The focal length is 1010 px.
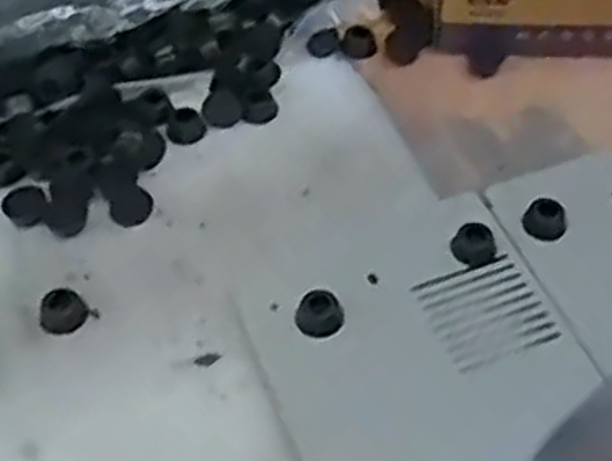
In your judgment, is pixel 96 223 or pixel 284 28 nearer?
pixel 96 223

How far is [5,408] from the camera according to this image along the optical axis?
0.525 m

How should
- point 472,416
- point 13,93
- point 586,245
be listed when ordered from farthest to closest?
1. point 13,93
2. point 586,245
3. point 472,416

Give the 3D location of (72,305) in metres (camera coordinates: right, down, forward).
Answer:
(-0.124, 0.039, 0.557)

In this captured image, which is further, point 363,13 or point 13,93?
point 363,13

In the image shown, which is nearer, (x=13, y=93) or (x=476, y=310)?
(x=476, y=310)

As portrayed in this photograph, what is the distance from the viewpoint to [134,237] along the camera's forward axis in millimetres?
586

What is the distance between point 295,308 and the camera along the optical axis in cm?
53.7

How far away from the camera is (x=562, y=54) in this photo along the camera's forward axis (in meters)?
0.666

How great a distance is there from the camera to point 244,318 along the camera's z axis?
543 millimetres

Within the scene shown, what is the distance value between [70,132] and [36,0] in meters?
0.089

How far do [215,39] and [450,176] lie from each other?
0.175 metres

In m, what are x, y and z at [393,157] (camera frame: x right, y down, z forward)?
(0.054, -0.045, 0.616)

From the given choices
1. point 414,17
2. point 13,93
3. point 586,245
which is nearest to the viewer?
point 586,245

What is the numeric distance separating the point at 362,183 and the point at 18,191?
0.653ft

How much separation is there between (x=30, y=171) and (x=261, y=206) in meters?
0.141

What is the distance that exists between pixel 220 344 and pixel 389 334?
3.50 inches

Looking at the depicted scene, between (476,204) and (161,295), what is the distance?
185 mm

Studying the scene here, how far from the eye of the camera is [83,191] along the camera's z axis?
59.6 cm

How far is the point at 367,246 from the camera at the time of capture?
564 mm

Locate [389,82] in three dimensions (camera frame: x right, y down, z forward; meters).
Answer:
(0.054, -0.096, 0.647)

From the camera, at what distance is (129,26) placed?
62.9cm

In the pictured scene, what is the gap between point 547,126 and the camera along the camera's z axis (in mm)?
641
